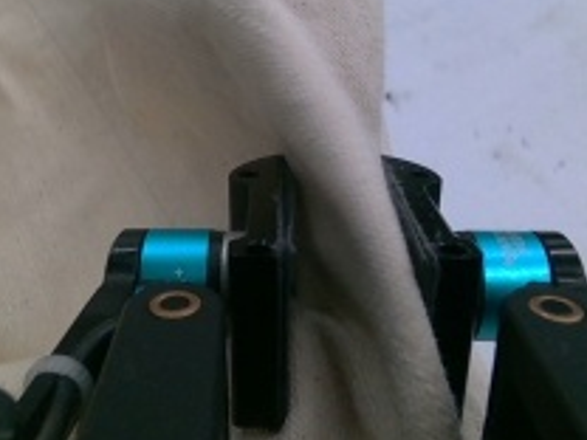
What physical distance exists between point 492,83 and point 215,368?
0.828 ft

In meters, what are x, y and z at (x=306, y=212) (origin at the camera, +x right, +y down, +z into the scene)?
(0.002, -0.001, 0.106)

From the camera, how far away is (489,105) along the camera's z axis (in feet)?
0.88

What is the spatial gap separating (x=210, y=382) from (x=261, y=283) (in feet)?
0.08

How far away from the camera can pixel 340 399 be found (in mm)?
97

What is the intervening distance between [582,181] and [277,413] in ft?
0.65

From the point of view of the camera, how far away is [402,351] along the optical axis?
88 mm

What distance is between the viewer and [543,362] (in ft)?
0.21

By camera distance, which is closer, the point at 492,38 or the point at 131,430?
the point at 131,430

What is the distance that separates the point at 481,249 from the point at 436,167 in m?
0.15

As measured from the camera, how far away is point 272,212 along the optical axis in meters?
0.09

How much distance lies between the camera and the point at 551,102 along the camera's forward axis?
279 millimetres

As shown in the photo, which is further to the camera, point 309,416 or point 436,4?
point 436,4

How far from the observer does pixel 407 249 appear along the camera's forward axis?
0.301 feet

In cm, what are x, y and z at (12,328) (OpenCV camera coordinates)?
(-7.6, 2.9, 16.5)

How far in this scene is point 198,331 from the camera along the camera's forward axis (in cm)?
6.9

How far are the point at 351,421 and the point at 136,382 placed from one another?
1.79 inches

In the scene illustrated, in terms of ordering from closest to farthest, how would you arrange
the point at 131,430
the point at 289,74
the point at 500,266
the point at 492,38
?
the point at 131,430 → the point at 500,266 → the point at 289,74 → the point at 492,38

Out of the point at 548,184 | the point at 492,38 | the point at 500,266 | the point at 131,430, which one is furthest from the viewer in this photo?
the point at 492,38

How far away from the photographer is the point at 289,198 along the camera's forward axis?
0.10m

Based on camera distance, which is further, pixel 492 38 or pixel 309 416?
pixel 492 38

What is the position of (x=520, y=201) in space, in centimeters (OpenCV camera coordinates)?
(8.5, -0.7, 23.2)

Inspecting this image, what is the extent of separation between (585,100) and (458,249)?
235 mm
